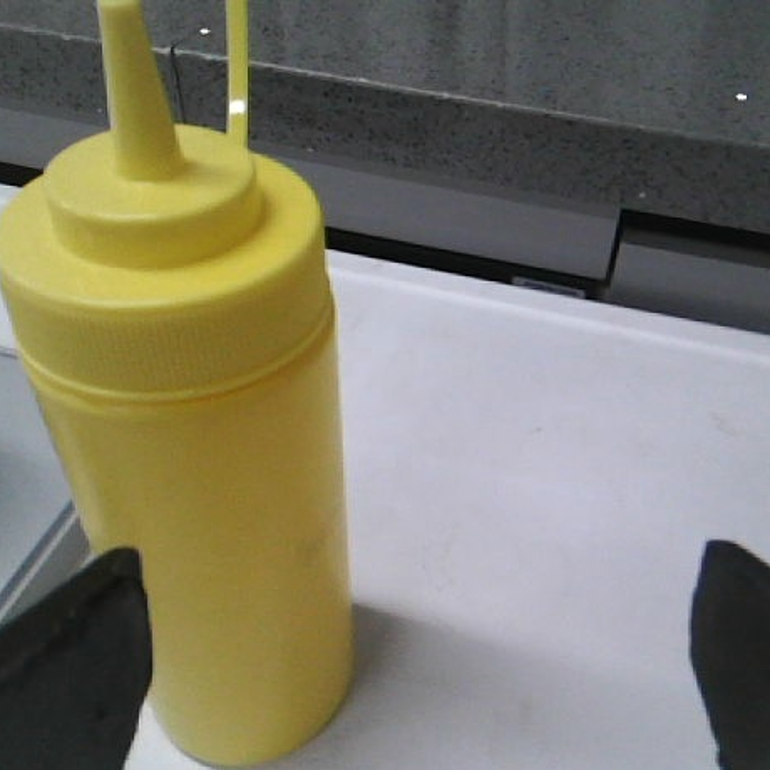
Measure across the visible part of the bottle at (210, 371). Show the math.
Real size ≈ 5.6 cm
Edges: (45, 419), (333, 337)
Size in pixels = √((333 - 45)² + (419 - 337)²) = 299 px
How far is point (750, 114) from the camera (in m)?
0.368
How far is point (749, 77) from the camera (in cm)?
40.1
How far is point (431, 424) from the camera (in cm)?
35.2
